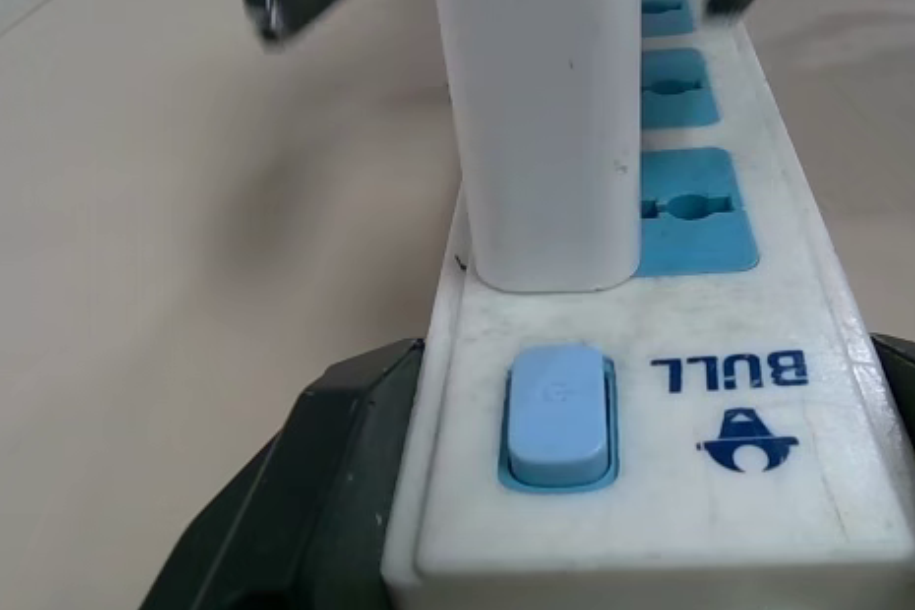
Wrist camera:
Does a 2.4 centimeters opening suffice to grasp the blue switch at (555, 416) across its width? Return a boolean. True
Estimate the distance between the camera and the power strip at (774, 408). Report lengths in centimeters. 8.8 centimeters.
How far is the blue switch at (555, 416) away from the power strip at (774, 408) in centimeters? 2.5 centimeters.
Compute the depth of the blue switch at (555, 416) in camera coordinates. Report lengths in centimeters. 8.4 centimeters.
